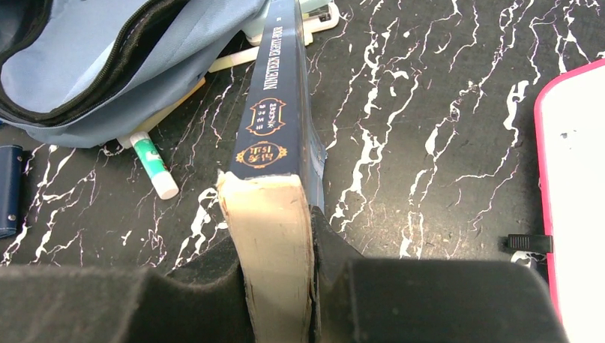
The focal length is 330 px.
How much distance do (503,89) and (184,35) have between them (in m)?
0.29

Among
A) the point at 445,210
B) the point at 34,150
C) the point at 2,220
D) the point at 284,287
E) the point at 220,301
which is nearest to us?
the point at 220,301

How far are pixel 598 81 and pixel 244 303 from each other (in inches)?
11.97

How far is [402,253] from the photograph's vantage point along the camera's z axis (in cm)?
28.3

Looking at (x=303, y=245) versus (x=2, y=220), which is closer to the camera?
(x=303, y=245)

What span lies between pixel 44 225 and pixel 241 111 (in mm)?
258

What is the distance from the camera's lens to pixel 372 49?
342 mm

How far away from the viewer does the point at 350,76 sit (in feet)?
1.11

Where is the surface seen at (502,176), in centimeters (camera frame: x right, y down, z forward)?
(17.7, 0.4, 28.4)

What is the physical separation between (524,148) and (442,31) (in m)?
0.14

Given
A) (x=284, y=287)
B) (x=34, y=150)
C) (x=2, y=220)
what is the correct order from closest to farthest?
(x=284, y=287) < (x=2, y=220) < (x=34, y=150)

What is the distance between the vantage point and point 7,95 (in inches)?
12.05

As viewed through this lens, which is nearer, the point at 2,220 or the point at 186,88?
the point at 186,88

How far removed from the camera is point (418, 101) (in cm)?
31.7

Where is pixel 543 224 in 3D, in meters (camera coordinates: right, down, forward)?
(0.187, 0.041, 0.248)

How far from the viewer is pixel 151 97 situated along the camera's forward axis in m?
0.31

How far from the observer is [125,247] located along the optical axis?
13.24 inches

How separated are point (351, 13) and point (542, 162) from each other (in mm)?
241

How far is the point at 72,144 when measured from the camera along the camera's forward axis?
0.31 meters

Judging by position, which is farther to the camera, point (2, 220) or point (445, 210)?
point (2, 220)

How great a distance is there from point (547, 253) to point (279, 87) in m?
0.24

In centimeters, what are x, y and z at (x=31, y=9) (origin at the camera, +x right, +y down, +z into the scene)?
(-34.9, -20.8, 41.8)

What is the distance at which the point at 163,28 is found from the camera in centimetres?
26.4
